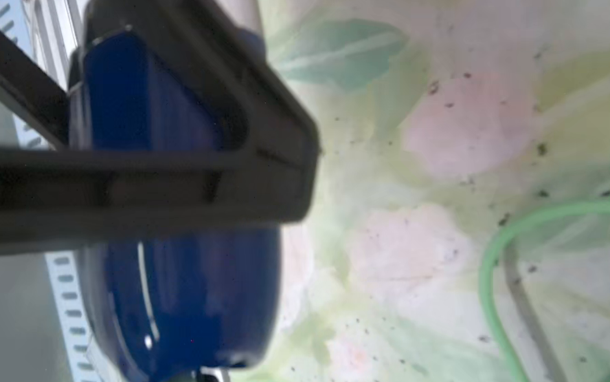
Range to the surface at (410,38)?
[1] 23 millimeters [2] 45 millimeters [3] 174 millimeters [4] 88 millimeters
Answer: [3] 174 millimeters
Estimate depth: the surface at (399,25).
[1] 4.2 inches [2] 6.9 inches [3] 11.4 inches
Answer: [2] 6.9 inches
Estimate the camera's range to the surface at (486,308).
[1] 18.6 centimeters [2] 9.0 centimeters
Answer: [1] 18.6 centimeters
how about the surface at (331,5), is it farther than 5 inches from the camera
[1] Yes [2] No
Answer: [1] Yes
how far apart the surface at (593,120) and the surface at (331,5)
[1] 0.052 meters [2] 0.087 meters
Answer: [2] 0.087 meters
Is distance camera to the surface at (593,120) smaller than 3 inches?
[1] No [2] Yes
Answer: [1] No
